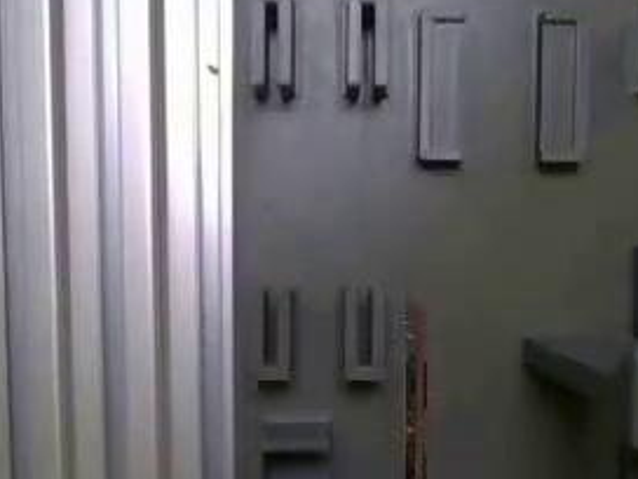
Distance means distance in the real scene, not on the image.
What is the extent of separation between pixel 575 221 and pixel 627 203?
22 mm

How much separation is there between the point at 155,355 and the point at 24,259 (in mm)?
66

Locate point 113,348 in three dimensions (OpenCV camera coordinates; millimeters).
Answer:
(-84, 45, 379)

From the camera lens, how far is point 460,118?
36.7cm

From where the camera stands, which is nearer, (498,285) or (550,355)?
(550,355)

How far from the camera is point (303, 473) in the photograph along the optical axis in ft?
1.171

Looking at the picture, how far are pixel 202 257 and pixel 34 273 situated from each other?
0.225 feet

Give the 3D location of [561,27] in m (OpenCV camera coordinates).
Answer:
(0.093, -0.081, 0.367)

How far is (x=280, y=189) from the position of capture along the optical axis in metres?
0.371

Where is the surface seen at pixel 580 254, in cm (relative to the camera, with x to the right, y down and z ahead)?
(10.5, 0.7, 37.1)

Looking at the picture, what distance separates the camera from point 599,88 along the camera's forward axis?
1.222 ft

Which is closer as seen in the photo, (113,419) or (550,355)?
(550,355)

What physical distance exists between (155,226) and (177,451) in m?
0.092

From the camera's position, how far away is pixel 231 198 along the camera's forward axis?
0.379 metres

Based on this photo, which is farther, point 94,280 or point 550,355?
point 94,280

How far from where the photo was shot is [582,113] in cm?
36.3

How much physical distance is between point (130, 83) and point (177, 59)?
21 millimetres

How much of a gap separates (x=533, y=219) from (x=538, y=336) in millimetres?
47

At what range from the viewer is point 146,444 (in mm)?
376

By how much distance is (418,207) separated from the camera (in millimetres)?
371

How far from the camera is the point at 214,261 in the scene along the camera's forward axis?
14.90 inches
